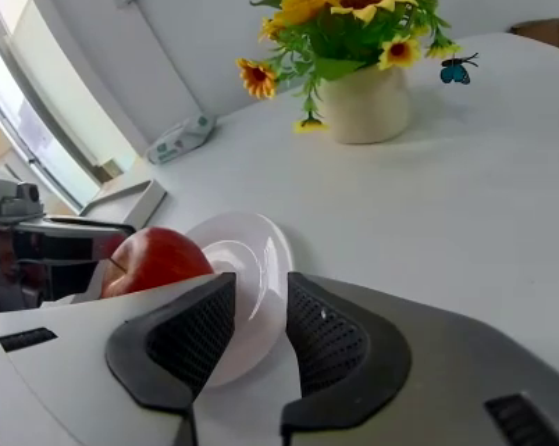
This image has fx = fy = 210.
Please compare the spot at [338, 113] and the spot at [175, 303] and say which is nearer to the camera. Answer in JSON.
=> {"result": "spot at [175, 303]"}
Tell me the distance from the camera to the cream pot at [366, 107]. In cm, please. Answer in JSON.
=> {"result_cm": 17.0}
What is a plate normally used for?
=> It is used for holding or serving food.
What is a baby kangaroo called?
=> A joey
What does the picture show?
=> A gripper's black fingers are in front of a white plate on a white table, with a red apple at the left and a pot of yellow flowers behind.
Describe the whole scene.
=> A white table holds a pale plate and a cream pot of yellow flowers, with a blue butterfly decoration nearby. At the left, a dark mechanical gripper is next to a red apple by the plate. The black fingers of the camera's own gripper fill the bottom of the view.
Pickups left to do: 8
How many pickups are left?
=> 8 pickups
